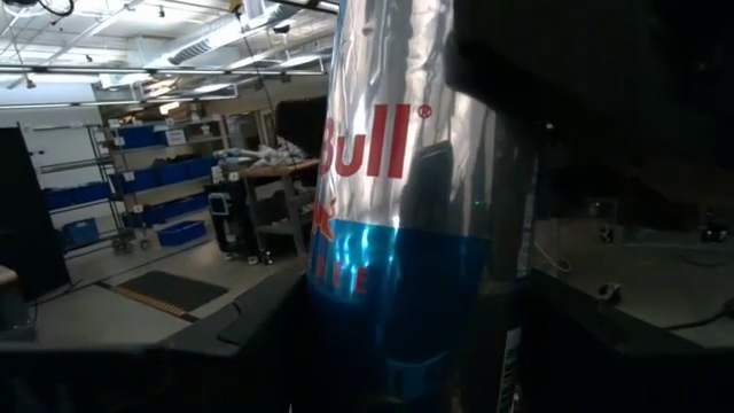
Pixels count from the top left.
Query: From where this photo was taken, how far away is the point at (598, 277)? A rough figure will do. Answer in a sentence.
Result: The point at (598, 277) has a depth from the camera of 2.6 m.
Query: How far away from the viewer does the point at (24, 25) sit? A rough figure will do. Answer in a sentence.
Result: The camera is separated from the point at (24, 25) by 4.4 m.
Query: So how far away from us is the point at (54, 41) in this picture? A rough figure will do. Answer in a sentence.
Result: The distance between the lens and the point at (54, 41) is 4.6 m.
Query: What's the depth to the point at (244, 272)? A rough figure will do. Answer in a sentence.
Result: Measured from the camera, the point at (244, 272) is 3.6 m away.
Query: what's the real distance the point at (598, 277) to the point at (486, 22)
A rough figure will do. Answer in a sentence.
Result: A straight line from the point at (598, 277) to the point at (486, 22) would be 3.0 m long.
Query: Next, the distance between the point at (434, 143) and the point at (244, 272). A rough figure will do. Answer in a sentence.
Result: distance from the point at (434, 143) to the point at (244, 272) is roughly 3.8 m
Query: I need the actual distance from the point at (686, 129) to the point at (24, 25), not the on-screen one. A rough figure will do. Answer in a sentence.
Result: The actual distance between the point at (686, 129) and the point at (24, 25) is close to 6.4 m.
